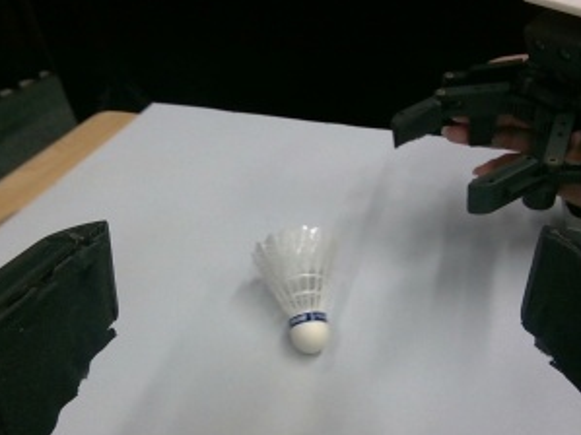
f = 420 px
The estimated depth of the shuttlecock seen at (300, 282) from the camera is 0.288 m.
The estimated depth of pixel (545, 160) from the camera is 0.245 m.
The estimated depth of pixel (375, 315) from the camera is 0.308 m.
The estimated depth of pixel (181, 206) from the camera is 0.413 m.
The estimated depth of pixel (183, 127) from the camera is 0.538 m.
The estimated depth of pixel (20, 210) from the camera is 0.415 m.
